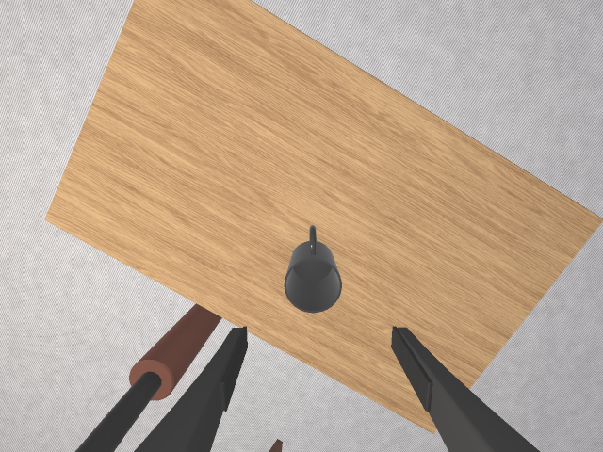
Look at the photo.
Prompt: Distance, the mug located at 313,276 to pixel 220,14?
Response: ~18.1 in

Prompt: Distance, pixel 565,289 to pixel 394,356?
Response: ~61.3 in

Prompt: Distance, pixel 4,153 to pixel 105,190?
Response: ~63.1 in

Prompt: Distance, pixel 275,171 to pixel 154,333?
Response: ~60.7 in

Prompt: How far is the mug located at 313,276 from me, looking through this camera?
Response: ~17.6 in

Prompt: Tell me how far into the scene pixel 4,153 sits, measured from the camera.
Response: ~52.9 in

